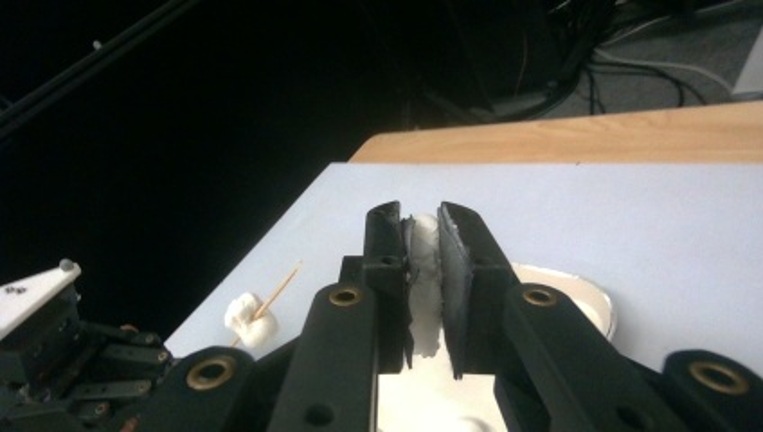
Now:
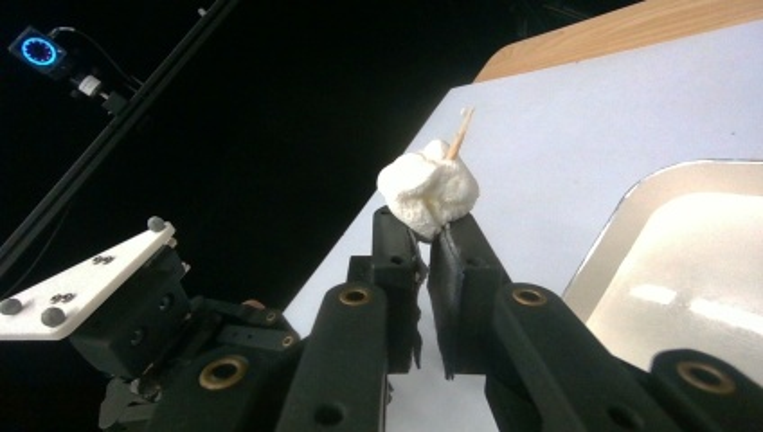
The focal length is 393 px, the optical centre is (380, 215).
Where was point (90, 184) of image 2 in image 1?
out of view
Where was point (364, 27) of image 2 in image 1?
[266, 87]
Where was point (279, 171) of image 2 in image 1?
[162, 211]
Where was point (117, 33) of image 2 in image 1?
out of view
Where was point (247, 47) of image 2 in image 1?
[144, 87]
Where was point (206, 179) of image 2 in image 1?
[75, 211]
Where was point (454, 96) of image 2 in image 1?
[334, 170]
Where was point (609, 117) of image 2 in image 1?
[428, 212]
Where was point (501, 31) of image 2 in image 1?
[388, 108]
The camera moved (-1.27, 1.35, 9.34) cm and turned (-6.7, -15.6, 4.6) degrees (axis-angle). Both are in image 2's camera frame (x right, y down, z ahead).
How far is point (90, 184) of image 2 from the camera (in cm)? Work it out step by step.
Match in image 1: out of view, so can't triangulate
Depth ≈ 90.2 cm
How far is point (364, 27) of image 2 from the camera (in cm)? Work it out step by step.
Match in image 1: (266, 87)
Lens distortion: small
With the camera's turn undone = (266, 87) rotated by (6.7, 15.6, -4.6) degrees = (362, 46)
Parallax in y = 46 - 27 = 19 px
Pixels from centre = 46 - 215 = -169 px
Depth = (focal length · move down - pixels from centre · move ahead) / parallax = (393 · 1.35 - (-169) · 9.34) / 19 = (530.55 - (-1578.46)) / 19 = 2109.01 / 19 = 111.0 cm
